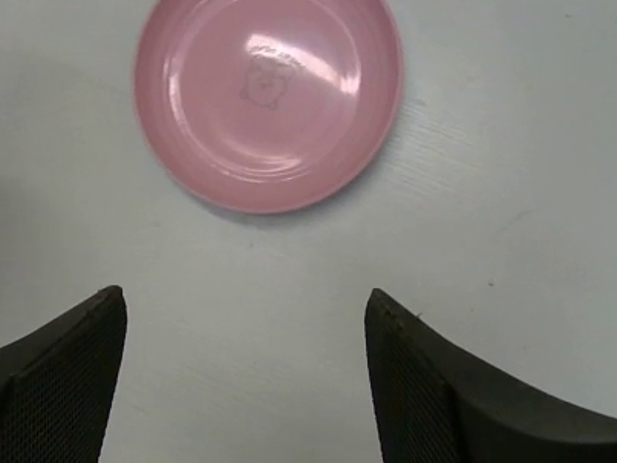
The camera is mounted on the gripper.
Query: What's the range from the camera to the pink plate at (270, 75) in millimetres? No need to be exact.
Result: 460 mm
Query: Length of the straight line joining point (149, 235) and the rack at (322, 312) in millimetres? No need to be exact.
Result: no rack in this image
